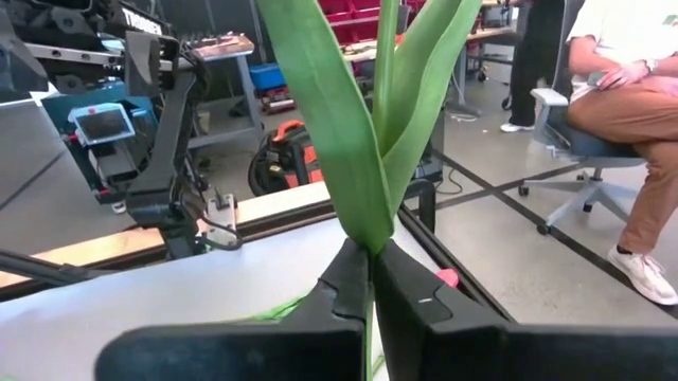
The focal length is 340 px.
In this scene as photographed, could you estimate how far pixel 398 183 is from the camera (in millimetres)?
102

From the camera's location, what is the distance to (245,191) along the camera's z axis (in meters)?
2.491

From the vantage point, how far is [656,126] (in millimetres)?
1266

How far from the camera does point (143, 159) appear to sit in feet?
8.446

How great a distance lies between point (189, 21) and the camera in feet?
11.710

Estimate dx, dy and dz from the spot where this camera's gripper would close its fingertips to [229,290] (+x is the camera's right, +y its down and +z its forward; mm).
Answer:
(-173, 125, 390)

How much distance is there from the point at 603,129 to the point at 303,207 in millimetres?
1430

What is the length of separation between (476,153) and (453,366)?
2800 millimetres

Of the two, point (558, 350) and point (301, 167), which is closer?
point (558, 350)

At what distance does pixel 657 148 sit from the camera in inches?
50.50

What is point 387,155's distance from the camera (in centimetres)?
9.9

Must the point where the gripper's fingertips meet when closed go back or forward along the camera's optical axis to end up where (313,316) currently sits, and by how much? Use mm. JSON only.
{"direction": "back", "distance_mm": 50}

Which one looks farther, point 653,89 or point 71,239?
point 71,239

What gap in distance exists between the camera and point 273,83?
370.5 cm

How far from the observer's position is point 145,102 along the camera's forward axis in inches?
88.95

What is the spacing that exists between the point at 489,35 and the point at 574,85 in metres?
1.674

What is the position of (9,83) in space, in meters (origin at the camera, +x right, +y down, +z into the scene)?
(-0.234, -0.077, 0.239)

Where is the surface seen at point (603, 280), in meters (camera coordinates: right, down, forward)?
(1.134, 0.382, 1.461)

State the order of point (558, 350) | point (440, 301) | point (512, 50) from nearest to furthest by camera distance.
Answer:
point (558, 350) < point (440, 301) < point (512, 50)

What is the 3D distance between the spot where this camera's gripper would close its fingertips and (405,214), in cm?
49.5

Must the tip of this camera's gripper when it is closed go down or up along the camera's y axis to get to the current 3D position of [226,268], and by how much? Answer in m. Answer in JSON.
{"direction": "down", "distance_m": 0.101}

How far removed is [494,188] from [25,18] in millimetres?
2278

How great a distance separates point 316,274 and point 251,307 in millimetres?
101

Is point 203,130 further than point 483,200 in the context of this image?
Yes

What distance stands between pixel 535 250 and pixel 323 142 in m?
1.875

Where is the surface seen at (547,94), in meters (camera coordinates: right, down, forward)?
(1.005, -0.476, 1.651)

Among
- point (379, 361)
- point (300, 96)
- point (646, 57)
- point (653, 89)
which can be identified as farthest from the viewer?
point (646, 57)
